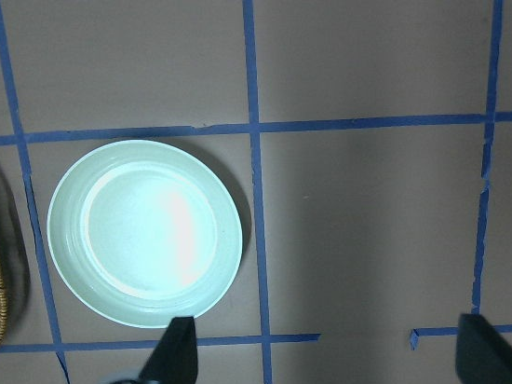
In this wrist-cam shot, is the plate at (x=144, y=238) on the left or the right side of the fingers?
left
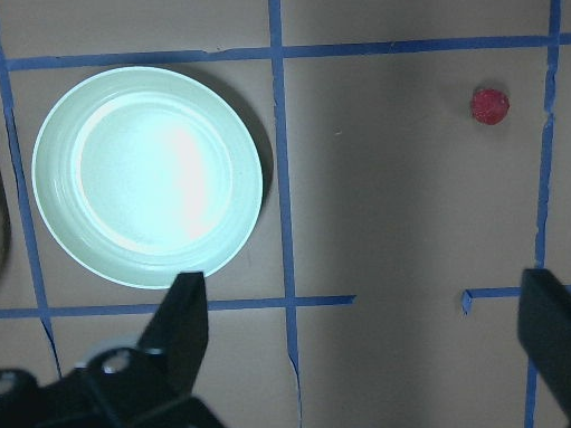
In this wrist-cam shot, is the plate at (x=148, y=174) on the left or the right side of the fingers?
left
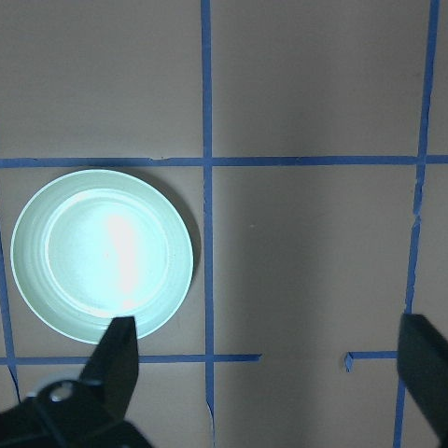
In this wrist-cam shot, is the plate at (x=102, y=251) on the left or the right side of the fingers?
left
